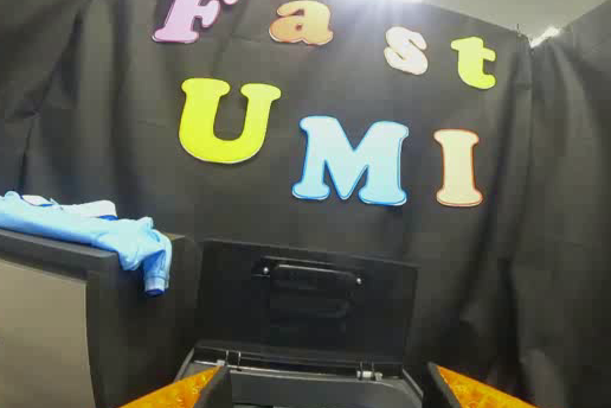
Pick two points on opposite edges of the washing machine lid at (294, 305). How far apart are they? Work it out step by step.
Real span ~ 36.5 cm
Edges: (197, 294), (410, 318)
Span in pixels = sqrt((410 - 197)**2 + (318 - 294)**2) = 214 px
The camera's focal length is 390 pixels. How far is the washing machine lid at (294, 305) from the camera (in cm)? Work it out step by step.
Depth = focal length * real span / span in pixels = 390 * 36.5 / 214 = 66.5 cm
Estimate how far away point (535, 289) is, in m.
1.024
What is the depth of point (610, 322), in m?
0.783
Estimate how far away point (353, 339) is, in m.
0.639
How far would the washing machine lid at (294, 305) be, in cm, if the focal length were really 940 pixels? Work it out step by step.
Depth = focal length * real span / span in pixels = 940 * 36.5 / 214 = 160.3 cm
